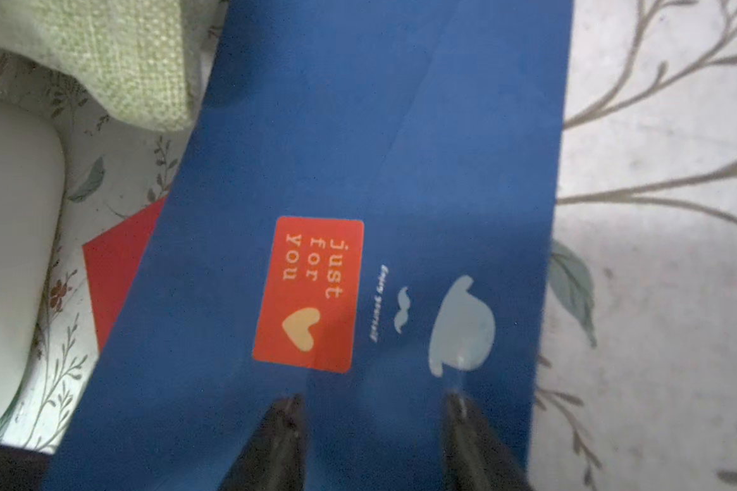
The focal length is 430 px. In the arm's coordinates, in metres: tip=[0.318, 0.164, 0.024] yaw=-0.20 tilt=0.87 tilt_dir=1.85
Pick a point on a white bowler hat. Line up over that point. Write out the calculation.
White bowler hat: at (462, 328)
Where the gripper would land: (397, 414)
Offset right in the image: about 0.016 m
Offset up in the image: about 0.020 m
Image right, in the arm's axes = (cos(yaw), sin(yaw)) = (cos(-0.20), sin(-0.20)) = (0.980, -0.199)
Image up, in the arm's axes = (-sin(yaw), cos(yaw)) = (0.199, 0.980)
Move = offset right * image right + offset up * image up = 0.016 * (0.980, -0.199) + 0.020 * (0.199, 0.980) = (0.020, 0.016) m
Target = tip + move = (0.318, 0.164) + (0.020, 0.016) = (0.338, 0.180) m
Length of the move = sqrt(0.020^2 + 0.016^2) = 0.026 m
Lined up before moving (within 0.02 m)? 0.026 >= 0.02, so no
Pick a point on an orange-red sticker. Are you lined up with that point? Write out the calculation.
Orange-red sticker: at (309, 295)
Where the gripper would land: (397, 414)
Offset right in the image: about -0.027 m
Offset up in the image: about 0.027 m
Image right, in the arm's axes = (cos(yaw), sin(yaw)) = (cos(-0.20), sin(-0.20)) = (0.980, -0.199)
Image up, in the arm's axes = (-sin(yaw), cos(yaw)) = (0.199, 0.980)
Move = offset right * image right + offset up * image up = -0.027 * (0.980, -0.199) + 0.027 * (0.199, 0.980) = (-0.021, 0.032) m
Target = tip + move = (0.318, 0.164) + (-0.021, 0.032) = (0.297, 0.196) m
Length of the move = sqrt((-0.021)^2 + 0.032^2) = 0.038 m
Lined up (within 0.02 m)? 0.038 >= 0.02, so no
